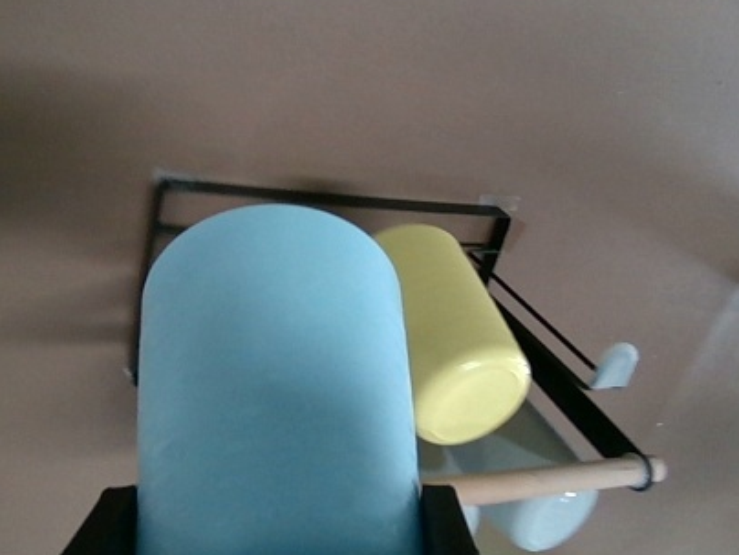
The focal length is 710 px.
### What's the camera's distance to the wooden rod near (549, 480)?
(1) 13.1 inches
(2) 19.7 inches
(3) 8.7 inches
(1) 13.1 inches

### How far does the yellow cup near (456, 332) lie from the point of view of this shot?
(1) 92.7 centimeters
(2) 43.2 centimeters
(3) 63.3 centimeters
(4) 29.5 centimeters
(4) 29.5 centimeters

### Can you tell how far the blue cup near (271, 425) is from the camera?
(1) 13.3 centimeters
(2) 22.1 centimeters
(1) 13.3 centimeters

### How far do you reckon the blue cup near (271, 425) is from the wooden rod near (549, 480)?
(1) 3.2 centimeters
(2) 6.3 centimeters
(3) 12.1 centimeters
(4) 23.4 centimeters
(4) 23.4 centimeters

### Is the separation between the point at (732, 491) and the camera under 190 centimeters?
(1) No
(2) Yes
(2) Yes

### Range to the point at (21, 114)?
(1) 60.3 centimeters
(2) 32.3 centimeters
(2) 32.3 centimeters

